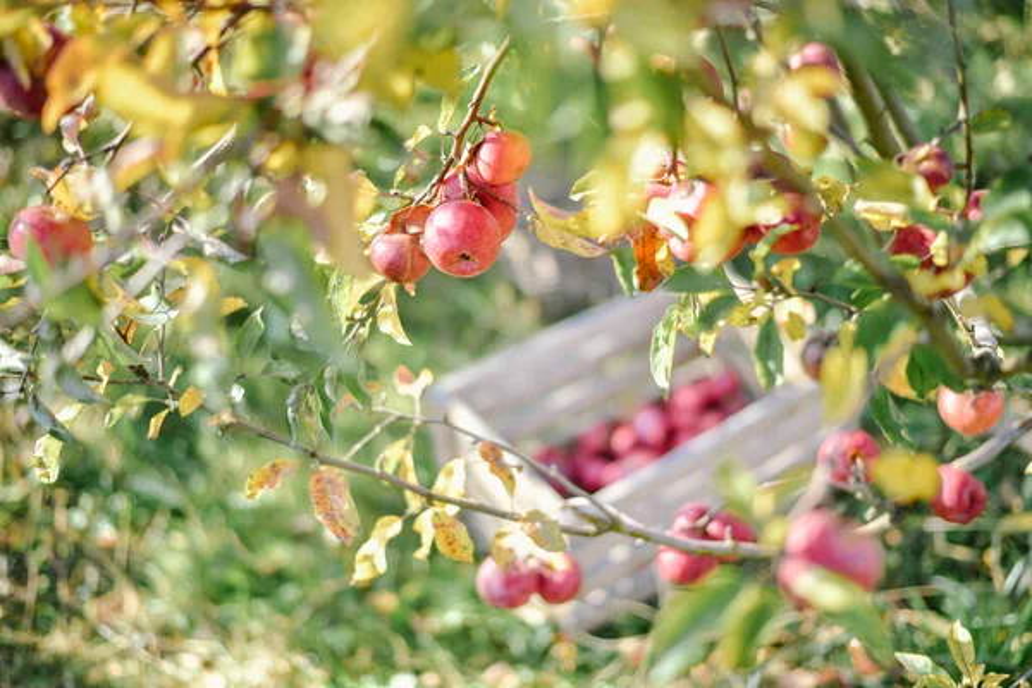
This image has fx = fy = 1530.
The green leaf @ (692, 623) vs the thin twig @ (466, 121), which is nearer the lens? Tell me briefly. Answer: The green leaf.
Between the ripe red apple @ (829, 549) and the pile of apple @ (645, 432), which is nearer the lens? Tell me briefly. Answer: the ripe red apple
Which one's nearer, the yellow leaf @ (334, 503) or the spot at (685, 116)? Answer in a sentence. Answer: The spot at (685, 116) is nearer the lens.
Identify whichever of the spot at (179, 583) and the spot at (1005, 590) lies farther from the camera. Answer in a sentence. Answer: The spot at (179, 583) lies farther out.
